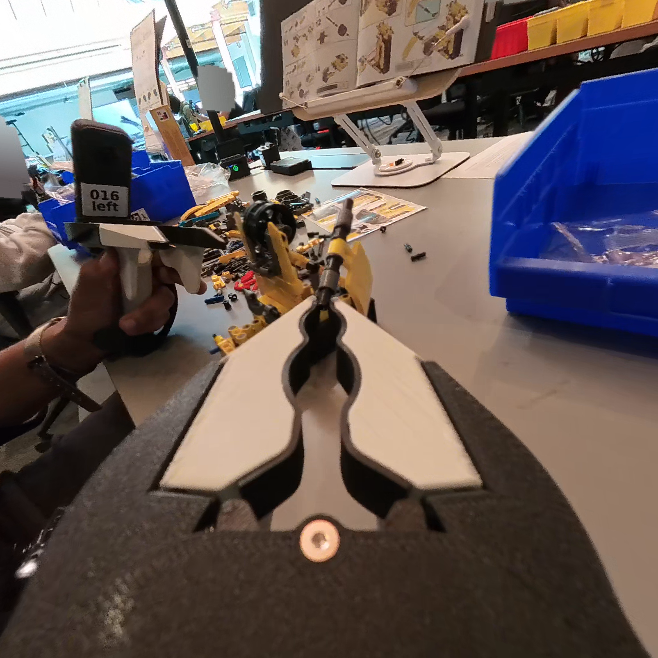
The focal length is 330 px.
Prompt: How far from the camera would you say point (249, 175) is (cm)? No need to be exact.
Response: 96 centimetres

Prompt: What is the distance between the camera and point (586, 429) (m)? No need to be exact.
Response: 0.17 metres

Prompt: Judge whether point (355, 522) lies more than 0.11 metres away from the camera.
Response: Yes

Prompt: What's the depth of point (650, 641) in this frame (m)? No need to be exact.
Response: 0.11 metres

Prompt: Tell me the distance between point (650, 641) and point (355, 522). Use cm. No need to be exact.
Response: 11 centimetres

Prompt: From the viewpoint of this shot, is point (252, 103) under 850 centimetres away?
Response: Yes

